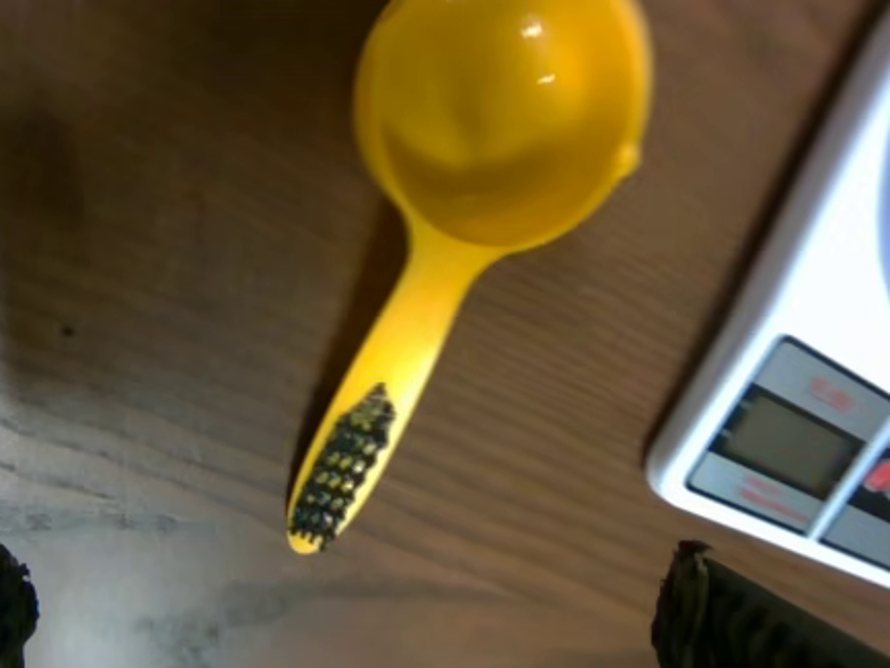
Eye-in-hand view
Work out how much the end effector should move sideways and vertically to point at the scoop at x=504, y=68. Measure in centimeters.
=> right 3.8 centimeters, up 6.4 centimeters
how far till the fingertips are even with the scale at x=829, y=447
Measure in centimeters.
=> 11.4 centimeters
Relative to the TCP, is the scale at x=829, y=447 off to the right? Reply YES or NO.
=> YES
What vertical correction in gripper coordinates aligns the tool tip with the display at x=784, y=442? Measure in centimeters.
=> down 4.6 centimeters
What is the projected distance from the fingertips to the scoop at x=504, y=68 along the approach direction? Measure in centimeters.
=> 10.7 centimeters
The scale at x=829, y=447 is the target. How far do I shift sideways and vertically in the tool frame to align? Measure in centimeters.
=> right 15.9 centimeters, down 5.1 centimeters
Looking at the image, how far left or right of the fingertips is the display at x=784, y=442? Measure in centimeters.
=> right 13.9 centimeters
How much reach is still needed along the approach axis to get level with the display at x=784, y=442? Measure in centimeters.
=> 10.9 centimeters
